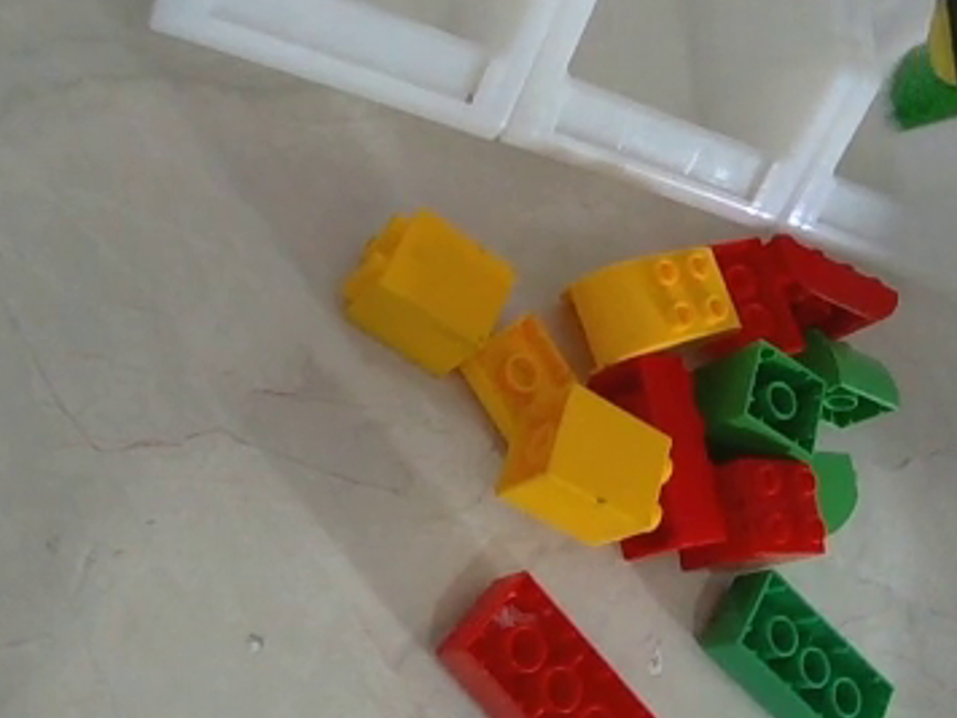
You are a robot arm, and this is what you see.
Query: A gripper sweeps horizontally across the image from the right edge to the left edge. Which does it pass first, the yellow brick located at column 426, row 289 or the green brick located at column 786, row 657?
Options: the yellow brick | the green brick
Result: the green brick
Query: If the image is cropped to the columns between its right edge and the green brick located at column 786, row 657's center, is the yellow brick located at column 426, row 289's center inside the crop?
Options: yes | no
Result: no
